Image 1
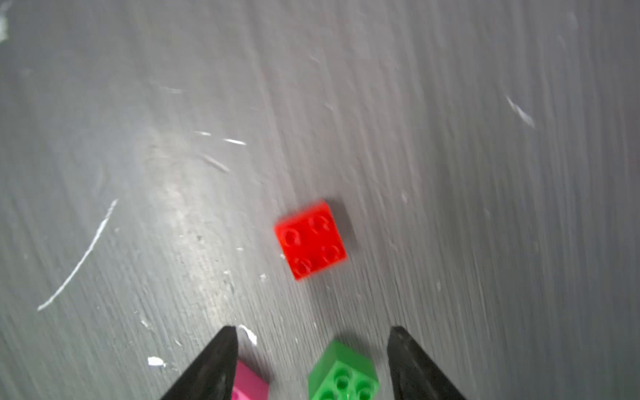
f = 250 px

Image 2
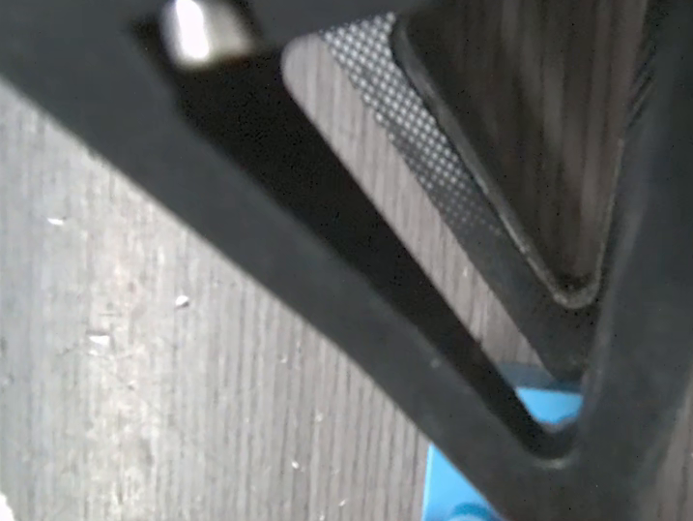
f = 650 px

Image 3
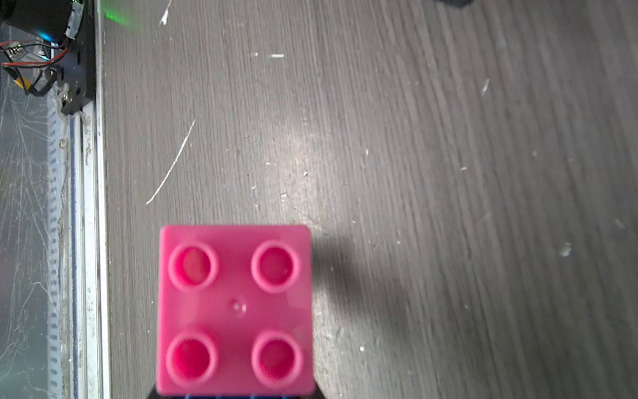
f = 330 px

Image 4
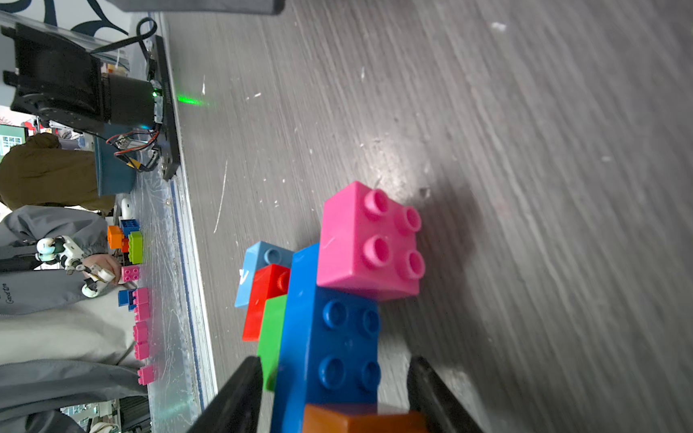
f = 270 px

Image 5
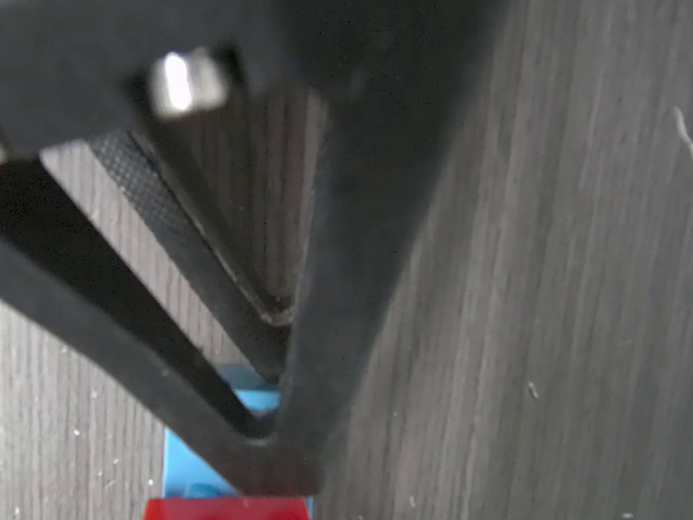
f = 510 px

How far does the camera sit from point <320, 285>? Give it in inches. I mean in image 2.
approx. 2.7 in
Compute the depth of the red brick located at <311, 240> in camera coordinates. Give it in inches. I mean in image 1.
approx. 5.2 in
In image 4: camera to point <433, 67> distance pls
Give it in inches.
approx. 4.0 in
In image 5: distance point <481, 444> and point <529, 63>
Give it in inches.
approx. 3.3 in
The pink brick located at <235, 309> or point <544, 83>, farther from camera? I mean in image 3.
point <544, 83>
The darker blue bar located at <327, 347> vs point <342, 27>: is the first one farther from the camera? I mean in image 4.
no
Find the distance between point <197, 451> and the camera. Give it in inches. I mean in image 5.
approx. 3.0 in
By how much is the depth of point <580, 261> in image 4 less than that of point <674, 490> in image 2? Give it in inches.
1.5 in
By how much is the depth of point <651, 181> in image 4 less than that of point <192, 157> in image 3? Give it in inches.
6.4 in
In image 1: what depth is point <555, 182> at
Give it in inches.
approx. 6.1 in
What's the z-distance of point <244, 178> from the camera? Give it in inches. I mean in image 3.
approx. 8.0 in
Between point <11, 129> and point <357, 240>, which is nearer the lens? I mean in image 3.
point <357, 240>
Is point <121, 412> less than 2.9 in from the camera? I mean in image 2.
no
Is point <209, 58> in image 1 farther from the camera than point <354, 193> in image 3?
no
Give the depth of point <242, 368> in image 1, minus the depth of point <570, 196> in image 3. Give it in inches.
0.9 in
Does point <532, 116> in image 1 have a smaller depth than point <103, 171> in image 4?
yes
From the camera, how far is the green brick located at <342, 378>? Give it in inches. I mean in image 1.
approx. 5.5 in
